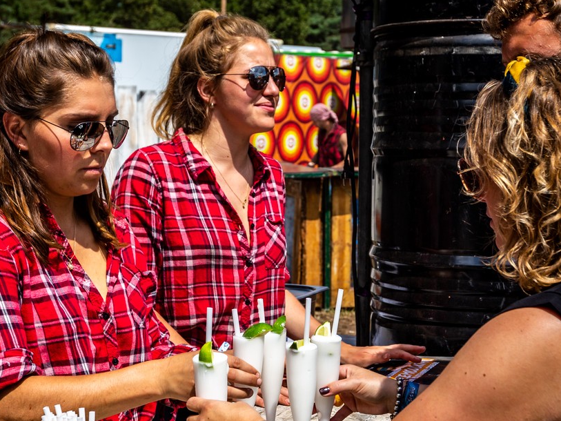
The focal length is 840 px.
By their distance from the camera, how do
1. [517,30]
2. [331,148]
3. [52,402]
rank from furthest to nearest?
[331,148]
[517,30]
[52,402]

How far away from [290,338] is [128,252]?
2.45 feet

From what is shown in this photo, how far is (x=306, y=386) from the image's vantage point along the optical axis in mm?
2039

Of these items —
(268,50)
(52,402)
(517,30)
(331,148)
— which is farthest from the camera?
(331,148)

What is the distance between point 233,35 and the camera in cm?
314

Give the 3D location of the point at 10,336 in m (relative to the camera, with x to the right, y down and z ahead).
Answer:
(-0.62, 0.29, 1.96)

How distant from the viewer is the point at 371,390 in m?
2.18

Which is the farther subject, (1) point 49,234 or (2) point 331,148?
(2) point 331,148

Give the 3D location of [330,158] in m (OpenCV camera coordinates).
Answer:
(0.67, -0.69, 11.20)

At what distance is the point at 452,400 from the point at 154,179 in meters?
1.67

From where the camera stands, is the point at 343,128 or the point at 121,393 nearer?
the point at 121,393

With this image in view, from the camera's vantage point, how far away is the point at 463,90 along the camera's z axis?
304 cm

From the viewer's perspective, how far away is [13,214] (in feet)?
6.94

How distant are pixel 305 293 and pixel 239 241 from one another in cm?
175

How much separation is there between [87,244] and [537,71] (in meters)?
1.34

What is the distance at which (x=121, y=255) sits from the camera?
8.07 ft

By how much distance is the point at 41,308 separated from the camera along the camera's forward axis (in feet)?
6.84

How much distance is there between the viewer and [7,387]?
1961 mm

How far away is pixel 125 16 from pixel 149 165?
4432 centimetres

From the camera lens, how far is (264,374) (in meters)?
2.05

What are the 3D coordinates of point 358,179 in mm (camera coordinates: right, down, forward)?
(349, -136, 3761)

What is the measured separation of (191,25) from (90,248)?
4.00ft

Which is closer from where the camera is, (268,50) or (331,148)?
(268,50)
